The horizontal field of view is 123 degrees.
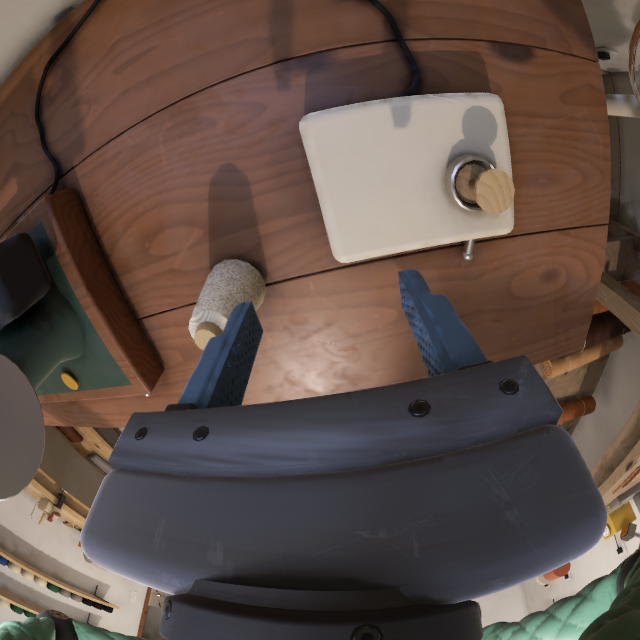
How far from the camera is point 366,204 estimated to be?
20.2cm

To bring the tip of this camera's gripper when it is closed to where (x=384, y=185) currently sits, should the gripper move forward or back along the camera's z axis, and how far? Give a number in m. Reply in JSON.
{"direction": "forward", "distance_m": 0.041}

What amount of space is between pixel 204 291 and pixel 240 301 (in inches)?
1.29

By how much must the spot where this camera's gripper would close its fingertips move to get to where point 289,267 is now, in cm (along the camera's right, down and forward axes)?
(-3.3, -4.1, 13.1)

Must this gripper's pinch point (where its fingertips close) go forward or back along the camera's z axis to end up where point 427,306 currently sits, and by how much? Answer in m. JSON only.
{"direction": "back", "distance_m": 0.044}

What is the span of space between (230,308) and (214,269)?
0.207ft

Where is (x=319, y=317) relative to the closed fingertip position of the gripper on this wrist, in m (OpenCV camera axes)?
(-0.004, 0.006, 0.160)

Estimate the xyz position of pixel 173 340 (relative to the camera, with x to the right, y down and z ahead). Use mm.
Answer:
(-179, 25, 334)

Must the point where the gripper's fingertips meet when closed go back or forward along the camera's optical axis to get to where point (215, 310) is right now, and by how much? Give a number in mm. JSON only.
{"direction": "forward", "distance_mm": 57}

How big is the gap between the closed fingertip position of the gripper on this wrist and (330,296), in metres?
0.147

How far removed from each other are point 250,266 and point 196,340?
0.300 feet

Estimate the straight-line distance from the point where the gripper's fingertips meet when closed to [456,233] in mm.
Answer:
132

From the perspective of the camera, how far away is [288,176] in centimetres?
23.7

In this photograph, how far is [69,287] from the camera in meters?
0.239

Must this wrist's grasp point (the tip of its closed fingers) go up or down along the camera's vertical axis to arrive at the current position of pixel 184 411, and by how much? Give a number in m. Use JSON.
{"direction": "down", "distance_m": 0.034}

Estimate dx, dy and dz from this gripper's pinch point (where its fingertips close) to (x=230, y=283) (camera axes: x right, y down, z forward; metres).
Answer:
(-0.077, -0.021, 0.085)

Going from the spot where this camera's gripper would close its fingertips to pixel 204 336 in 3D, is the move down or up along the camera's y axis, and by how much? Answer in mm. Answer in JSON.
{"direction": "down", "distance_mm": 21}

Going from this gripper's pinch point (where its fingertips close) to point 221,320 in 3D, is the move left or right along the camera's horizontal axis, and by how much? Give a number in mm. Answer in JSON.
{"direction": "left", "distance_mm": 76}

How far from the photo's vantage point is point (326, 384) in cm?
36.5

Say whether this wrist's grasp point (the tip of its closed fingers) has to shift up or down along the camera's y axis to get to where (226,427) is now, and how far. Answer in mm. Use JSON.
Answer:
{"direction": "down", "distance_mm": 34}
